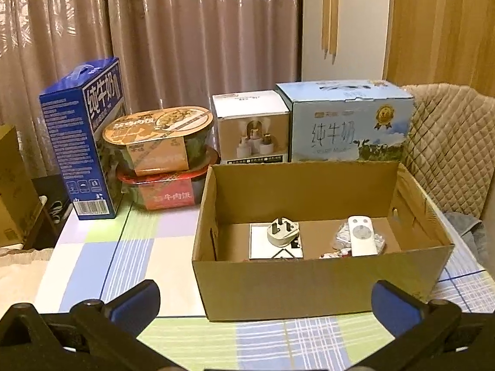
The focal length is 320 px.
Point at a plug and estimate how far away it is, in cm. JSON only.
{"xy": [283, 232], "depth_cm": 54.3}
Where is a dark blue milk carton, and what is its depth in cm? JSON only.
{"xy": [82, 136], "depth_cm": 48.6}
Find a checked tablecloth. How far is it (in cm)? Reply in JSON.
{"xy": [110, 250], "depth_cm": 53.6}
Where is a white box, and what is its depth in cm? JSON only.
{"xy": [250, 127], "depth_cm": 56.9}
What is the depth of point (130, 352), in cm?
6.6
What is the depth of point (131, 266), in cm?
50.9
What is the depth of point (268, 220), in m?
0.592
